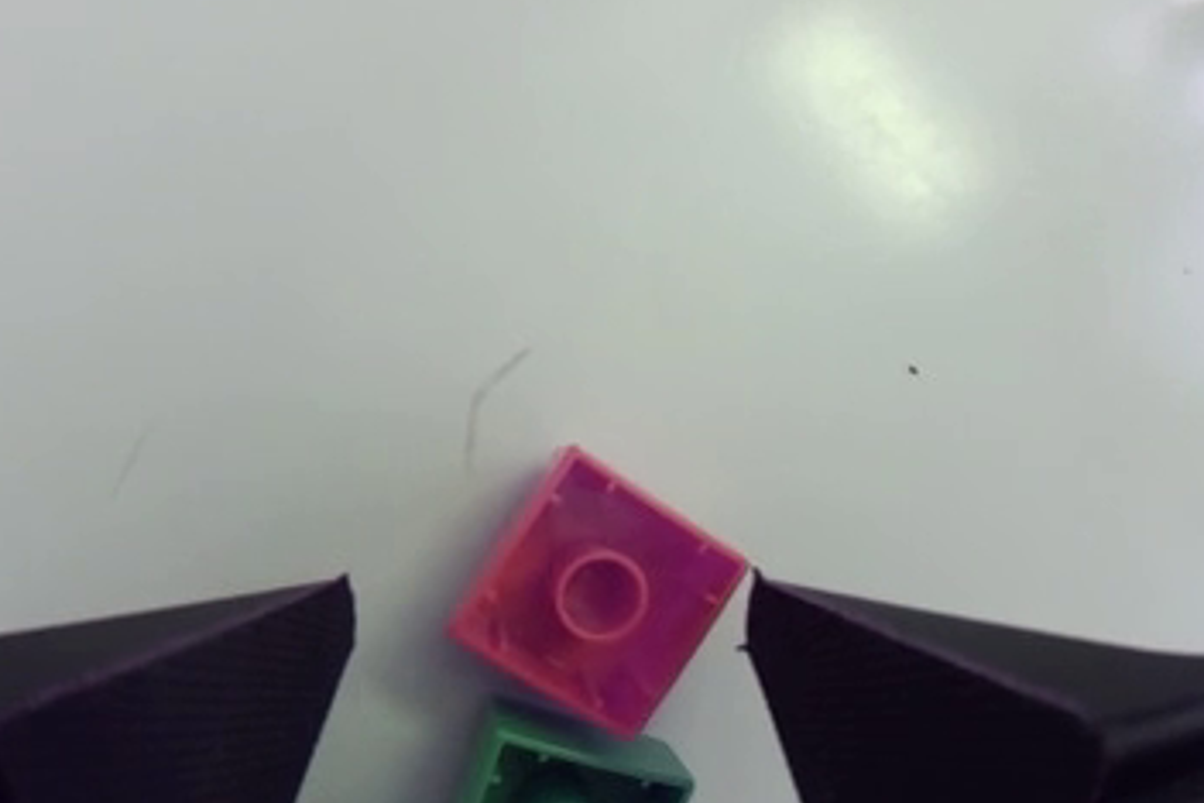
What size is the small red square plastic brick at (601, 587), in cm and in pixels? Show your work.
Real size ≈ 3.2 cm
Edge pixels: (534, 691), (657, 502)
Apparent size = √((657 - 534)² + (691 - 502)²) = 225 px
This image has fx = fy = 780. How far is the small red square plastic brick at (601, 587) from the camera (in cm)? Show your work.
Distance from the camera = focal length × real size / apparent size = 780 × 3.2 / 225 = 11.1 cm
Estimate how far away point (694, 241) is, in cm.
13.5
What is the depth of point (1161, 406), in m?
0.14
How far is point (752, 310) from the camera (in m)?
0.14
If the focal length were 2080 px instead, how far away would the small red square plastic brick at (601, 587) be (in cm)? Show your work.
Distance from the camera = focal length × real size / apparent size = 2080 × 3.2 / 225 = 29.6 cm
